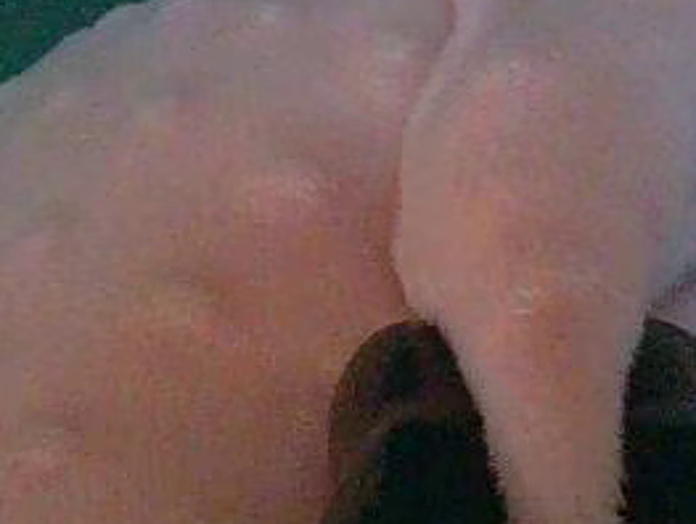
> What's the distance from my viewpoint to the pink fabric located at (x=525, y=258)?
7.7 centimetres.
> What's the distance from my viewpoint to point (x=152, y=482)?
9.3 centimetres.
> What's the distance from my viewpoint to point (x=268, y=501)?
9.2 centimetres.
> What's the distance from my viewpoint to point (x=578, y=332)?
7.2 centimetres.
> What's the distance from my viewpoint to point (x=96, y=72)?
14.1 centimetres.
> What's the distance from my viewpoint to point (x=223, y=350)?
10.1 centimetres.
